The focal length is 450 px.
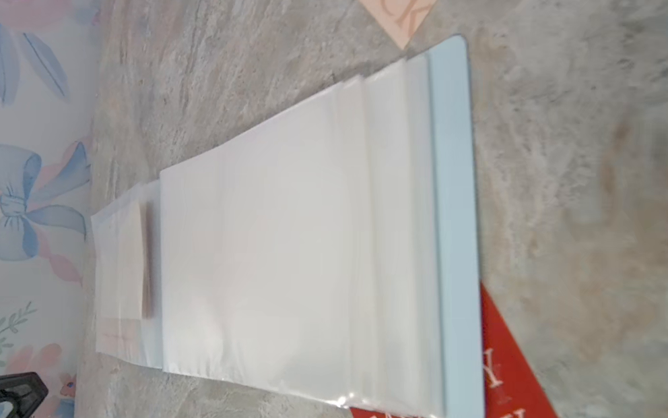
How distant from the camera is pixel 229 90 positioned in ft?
1.078

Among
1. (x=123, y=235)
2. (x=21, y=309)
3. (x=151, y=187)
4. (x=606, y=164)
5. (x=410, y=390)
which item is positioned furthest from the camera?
(x=21, y=309)

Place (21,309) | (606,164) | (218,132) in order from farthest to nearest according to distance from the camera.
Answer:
(21,309)
(218,132)
(606,164)

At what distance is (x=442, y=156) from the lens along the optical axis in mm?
196

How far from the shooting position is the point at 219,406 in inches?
12.38

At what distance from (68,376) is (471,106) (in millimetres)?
716

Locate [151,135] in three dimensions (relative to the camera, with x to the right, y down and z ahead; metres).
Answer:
(-0.172, -0.062, 0.427)

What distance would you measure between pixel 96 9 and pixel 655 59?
65.7cm

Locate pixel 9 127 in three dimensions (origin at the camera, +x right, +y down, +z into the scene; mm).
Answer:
(-409, -93, 568)

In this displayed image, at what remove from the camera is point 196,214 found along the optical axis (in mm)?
322

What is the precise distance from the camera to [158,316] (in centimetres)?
34.8

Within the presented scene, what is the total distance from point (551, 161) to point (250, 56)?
8.32 inches

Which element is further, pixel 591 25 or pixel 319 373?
pixel 319 373

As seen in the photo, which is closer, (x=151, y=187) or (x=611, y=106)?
(x=611, y=106)

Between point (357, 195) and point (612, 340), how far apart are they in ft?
0.392

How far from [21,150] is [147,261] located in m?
0.341

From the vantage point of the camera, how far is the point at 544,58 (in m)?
0.170

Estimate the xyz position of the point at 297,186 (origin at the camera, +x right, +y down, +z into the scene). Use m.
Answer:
(-0.021, -0.010, 0.256)

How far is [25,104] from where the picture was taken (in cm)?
57.7

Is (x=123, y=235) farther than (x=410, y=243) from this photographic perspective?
Yes

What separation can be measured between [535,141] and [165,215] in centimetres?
26.6

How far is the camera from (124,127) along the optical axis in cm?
48.1

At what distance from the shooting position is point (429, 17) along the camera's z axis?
20.8cm
